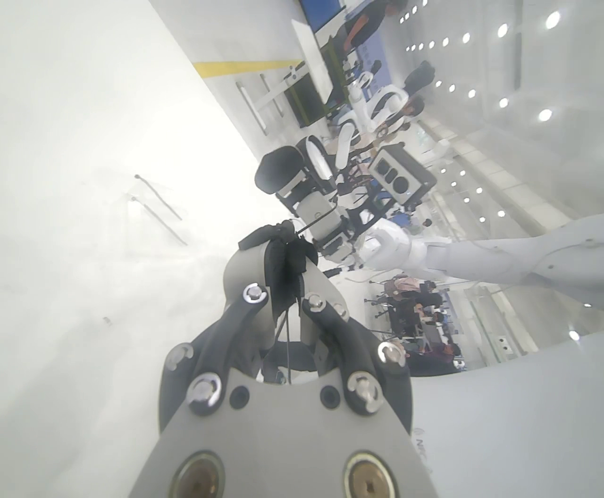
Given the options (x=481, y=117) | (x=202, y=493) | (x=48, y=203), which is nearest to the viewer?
(x=202, y=493)

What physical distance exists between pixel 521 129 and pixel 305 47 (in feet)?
15.54

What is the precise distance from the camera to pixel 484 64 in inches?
162.92

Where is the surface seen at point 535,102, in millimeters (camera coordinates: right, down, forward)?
(4135, -2452, 3550)

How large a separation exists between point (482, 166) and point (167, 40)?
607.9 cm

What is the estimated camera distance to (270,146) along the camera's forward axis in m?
2.07

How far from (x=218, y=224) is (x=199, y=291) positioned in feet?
0.47

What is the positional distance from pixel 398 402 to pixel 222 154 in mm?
550

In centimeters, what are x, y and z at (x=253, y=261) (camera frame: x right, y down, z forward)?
(-1.9, 0.7, 10.8)

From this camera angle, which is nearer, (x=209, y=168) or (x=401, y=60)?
(x=209, y=168)

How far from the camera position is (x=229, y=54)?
1916 millimetres

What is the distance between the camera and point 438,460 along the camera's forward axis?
8.43 inches

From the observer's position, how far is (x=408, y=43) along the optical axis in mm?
5183

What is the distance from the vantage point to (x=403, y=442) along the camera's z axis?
0.05 m

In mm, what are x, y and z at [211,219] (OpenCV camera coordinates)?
(-158, -56, 418)

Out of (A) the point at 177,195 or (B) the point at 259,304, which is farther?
(A) the point at 177,195

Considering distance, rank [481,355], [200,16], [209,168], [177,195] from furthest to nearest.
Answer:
[481,355] → [200,16] → [209,168] → [177,195]

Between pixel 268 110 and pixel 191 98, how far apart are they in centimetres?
211.7

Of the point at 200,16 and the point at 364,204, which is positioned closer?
the point at 364,204

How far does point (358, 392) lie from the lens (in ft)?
0.18

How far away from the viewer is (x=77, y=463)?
0.20m

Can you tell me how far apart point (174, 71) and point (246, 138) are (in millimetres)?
1424

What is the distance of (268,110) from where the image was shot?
7.378 ft
